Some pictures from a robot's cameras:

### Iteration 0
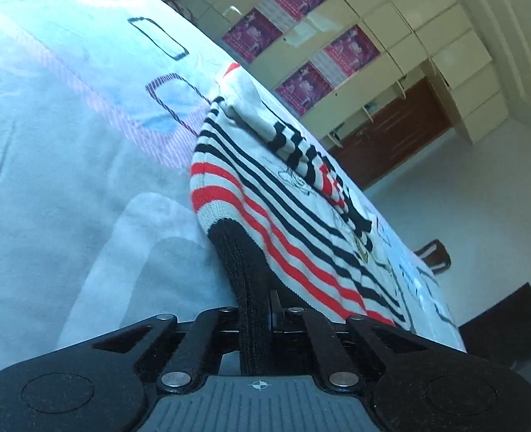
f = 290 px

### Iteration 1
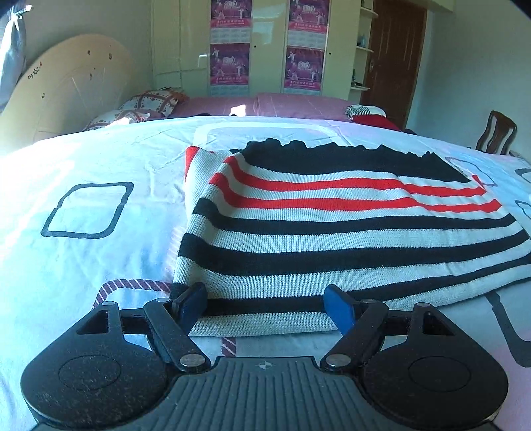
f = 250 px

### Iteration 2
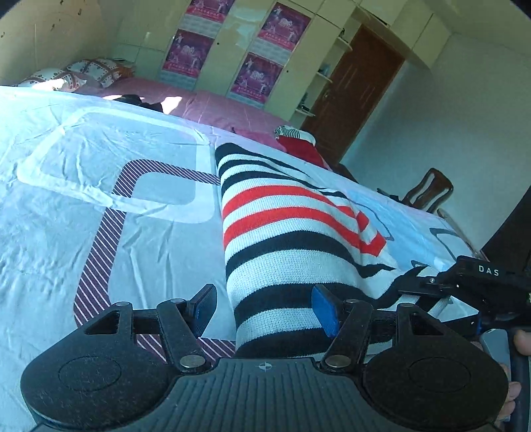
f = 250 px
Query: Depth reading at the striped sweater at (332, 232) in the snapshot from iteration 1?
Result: 0.20 m
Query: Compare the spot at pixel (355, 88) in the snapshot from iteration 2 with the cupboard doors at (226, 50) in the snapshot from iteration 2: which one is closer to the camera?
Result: The cupboard doors at (226, 50) in the snapshot from iteration 2
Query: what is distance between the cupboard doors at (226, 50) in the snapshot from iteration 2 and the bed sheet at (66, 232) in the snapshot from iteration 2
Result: 2.53 m
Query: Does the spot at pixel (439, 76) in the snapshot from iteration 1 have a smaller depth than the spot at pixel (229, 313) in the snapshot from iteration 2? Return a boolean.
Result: False
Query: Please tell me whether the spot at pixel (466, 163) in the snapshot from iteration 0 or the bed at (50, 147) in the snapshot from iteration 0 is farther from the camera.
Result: The spot at pixel (466, 163) in the snapshot from iteration 0
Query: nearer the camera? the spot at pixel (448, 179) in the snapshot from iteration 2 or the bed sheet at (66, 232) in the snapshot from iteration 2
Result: The bed sheet at (66, 232) in the snapshot from iteration 2
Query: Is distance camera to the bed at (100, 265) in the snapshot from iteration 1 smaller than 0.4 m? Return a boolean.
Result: True
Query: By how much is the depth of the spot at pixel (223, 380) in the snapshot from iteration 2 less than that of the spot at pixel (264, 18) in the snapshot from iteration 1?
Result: 1.72 m
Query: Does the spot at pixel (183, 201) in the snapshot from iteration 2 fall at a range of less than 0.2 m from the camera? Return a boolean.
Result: False
